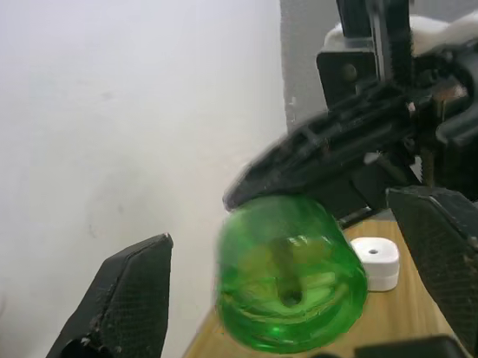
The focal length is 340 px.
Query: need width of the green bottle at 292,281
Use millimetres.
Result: 43 mm
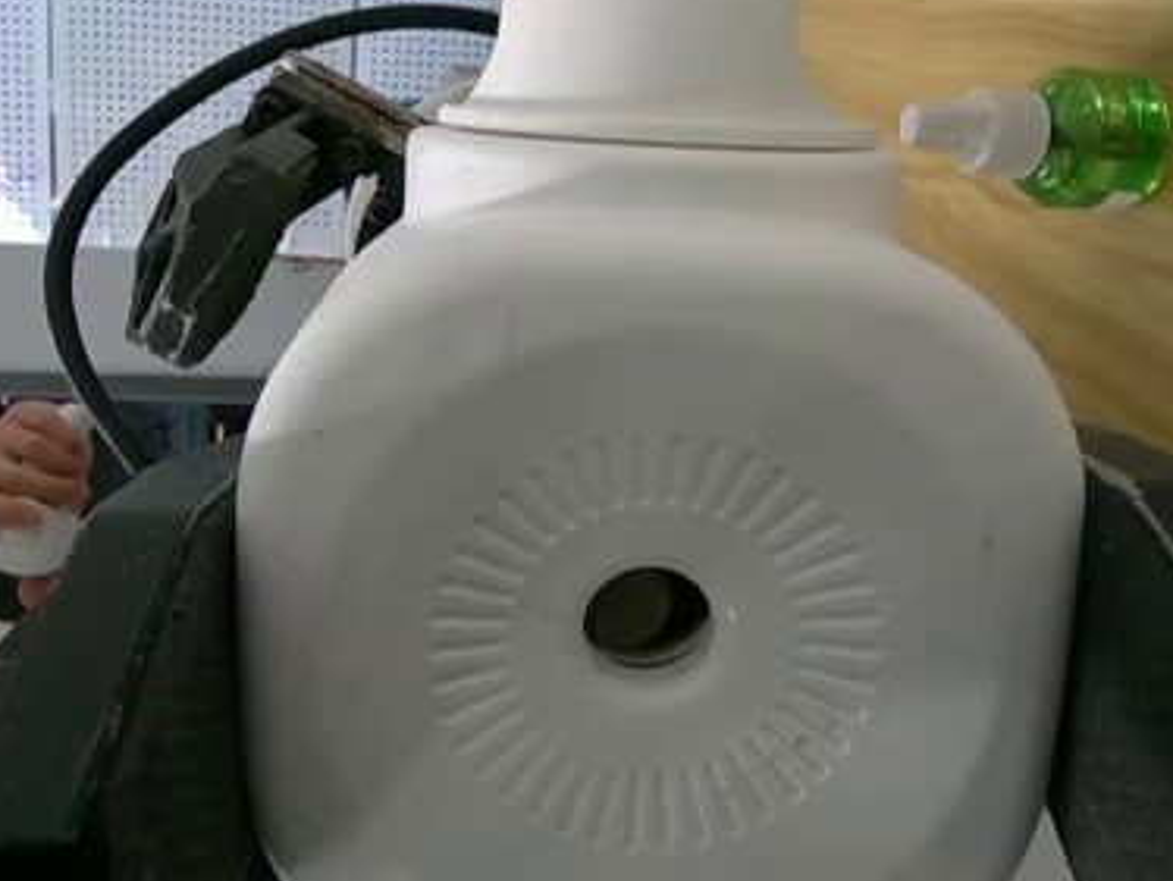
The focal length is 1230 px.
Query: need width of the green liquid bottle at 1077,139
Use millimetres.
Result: 36 mm
